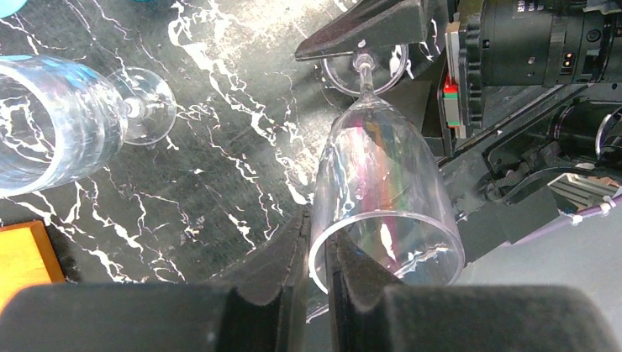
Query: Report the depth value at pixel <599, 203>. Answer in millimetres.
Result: about 398 millimetres
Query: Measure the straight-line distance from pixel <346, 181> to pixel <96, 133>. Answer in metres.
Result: about 0.134 metres
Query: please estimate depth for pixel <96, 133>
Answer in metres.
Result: about 0.186 metres
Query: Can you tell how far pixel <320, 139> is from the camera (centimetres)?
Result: about 35.3 centimetres
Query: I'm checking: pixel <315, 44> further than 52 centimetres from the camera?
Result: no
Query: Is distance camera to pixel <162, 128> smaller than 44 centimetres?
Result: yes
